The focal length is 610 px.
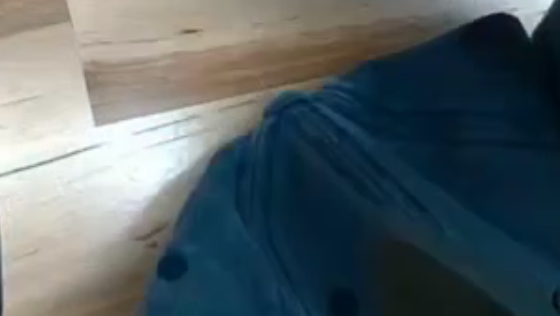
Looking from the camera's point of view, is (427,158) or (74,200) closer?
(74,200)

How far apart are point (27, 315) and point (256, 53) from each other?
0.119 metres

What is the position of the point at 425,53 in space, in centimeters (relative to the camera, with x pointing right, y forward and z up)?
(5.0, 22.5, 3.7)

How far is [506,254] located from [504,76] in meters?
0.060

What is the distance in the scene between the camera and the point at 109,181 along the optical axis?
190mm

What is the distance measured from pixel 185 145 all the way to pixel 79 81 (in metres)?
0.042

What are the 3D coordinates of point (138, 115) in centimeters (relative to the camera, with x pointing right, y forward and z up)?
(-4.7, 19.6, 1.4)

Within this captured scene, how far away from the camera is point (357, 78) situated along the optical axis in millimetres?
226

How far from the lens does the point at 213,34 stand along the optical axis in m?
0.214

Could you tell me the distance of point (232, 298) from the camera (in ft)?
0.541

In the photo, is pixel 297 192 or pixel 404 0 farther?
pixel 404 0

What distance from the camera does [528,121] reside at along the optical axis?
216 mm

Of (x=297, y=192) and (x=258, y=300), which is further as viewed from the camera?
(x=297, y=192)

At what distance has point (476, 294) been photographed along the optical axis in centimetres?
8.4

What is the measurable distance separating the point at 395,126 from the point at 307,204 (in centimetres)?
4.6

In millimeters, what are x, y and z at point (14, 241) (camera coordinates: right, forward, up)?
(-79, 172, -25)

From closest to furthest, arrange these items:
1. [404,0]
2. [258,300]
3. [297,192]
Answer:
[258,300]
[297,192]
[404,0]

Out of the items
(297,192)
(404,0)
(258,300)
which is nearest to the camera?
(258,300)

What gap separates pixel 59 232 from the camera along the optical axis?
7.06 inches

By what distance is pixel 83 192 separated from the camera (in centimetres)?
18.4

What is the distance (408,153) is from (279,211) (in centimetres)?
5.1

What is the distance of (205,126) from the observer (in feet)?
0.690

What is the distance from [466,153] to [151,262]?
11.0 cm
